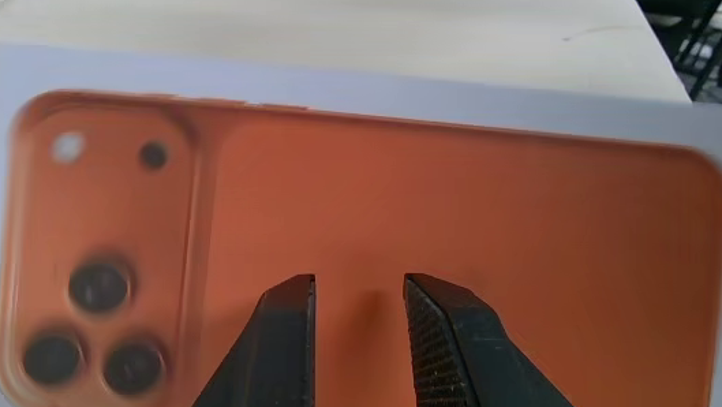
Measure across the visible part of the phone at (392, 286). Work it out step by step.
Actual span ≈ 14.9 cm
Edges: (4, 246), (716, 321)
Span in pixels = √((716 − 4)² + (321 − 246)²) = 716 px
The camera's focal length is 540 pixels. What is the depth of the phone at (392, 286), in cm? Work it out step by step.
Distance from the camera = focal length × actual span / span in pixels = 540 × 14.9 / 716 = 11.2 cm
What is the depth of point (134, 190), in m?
0.114
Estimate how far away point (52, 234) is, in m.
0.115
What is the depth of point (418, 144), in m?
0.109
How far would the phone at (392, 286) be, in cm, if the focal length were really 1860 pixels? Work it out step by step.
Distance from the camera = focal length × actual span / span in pixels = 1860 × 14.9 / 716 = 38.7 cm
